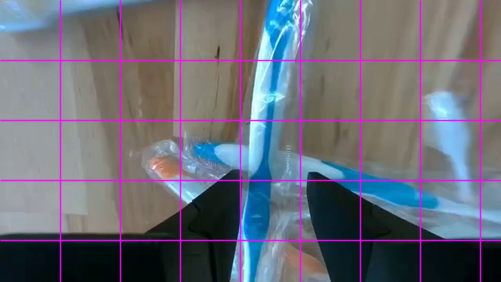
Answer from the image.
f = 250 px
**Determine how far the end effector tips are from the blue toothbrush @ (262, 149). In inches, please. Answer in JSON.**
{"value_in": 0.7}

